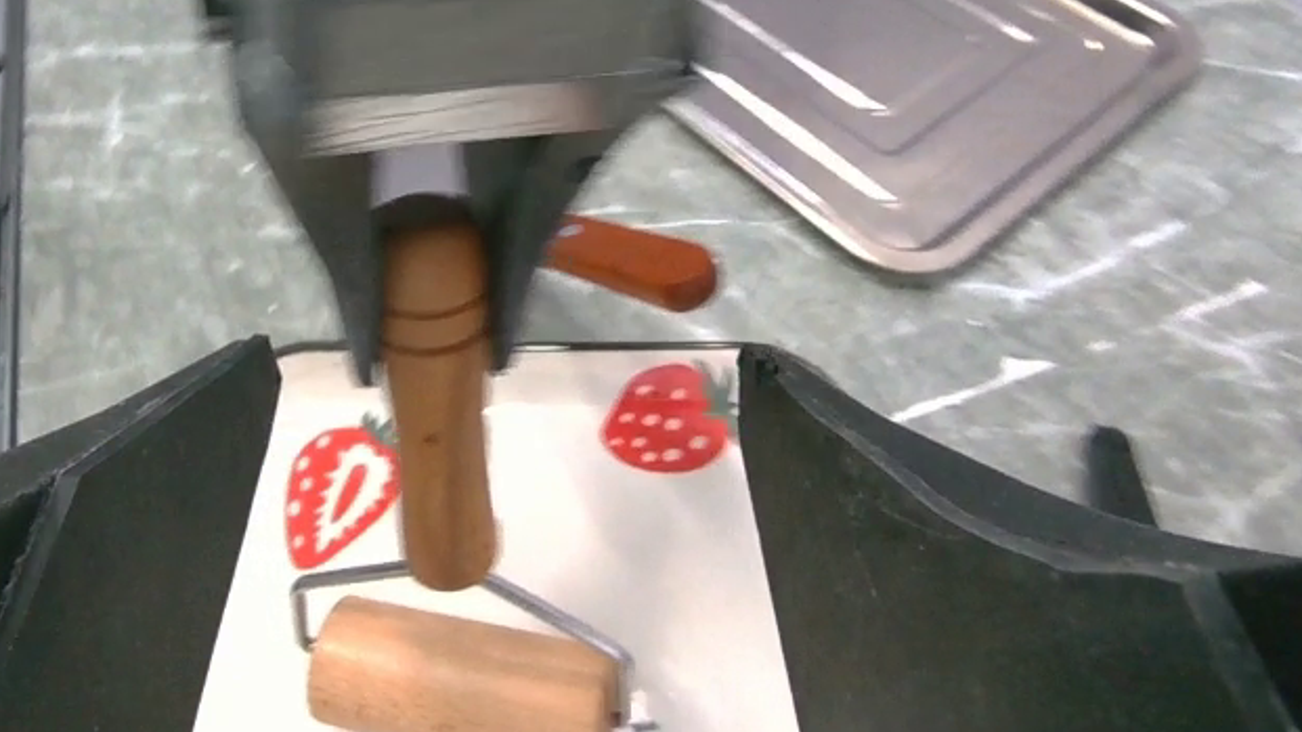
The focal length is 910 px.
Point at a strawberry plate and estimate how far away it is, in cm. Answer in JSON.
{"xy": [613, 454], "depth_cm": 37.0}
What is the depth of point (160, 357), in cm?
41.4
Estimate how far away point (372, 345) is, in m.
0.20
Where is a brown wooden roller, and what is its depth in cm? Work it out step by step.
Location: (483, 691)
Opposite edges: (313, 657), (611, 717)
Size in the image = √((611 − 313)² + (717 − 657)²) = 304 px
True size ≈ 9.5 cm
Distance = focal length × true size / size in the image = 910 × 9.5 / 304 = 28.4 cm
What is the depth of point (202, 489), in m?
0.12
